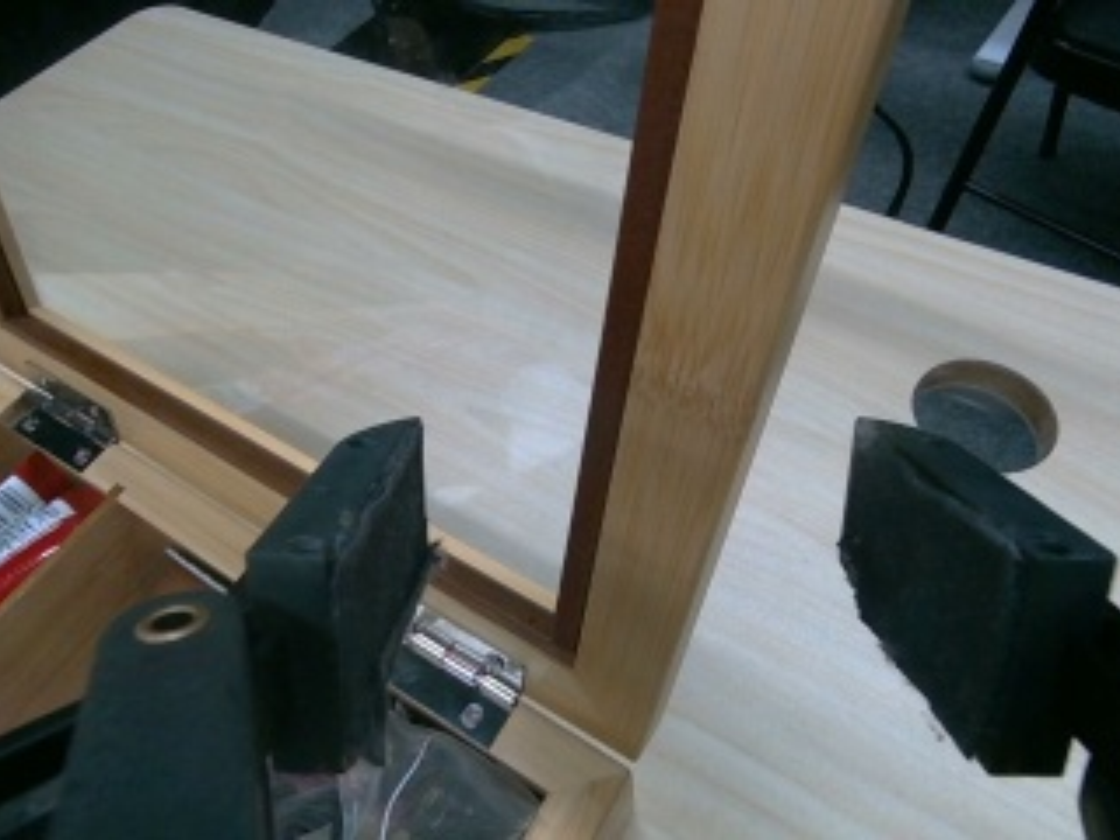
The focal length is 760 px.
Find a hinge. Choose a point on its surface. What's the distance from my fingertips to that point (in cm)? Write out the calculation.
Where the fingertips would meet: at (628, 478), depth ≈ 11.2 cm
Hinge: at (460, 680), depth ≈ 16.6 cm
Forward = object depth − fingertip depth = 16.6 − 11.2 = 5.4 cm
Right of the fingertips ≈ -3.3 cm
Down from the fingertips ≈ 4.9 cm
Total distance = √(forward² + right² + down²) = √(5.4² + (-3.3)² + 4.9²) = 8.0 cm
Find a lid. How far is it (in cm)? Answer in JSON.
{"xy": [764, 68], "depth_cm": 7.7}
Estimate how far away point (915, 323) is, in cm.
30.2
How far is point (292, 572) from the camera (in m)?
0.07
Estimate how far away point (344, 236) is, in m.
0.35
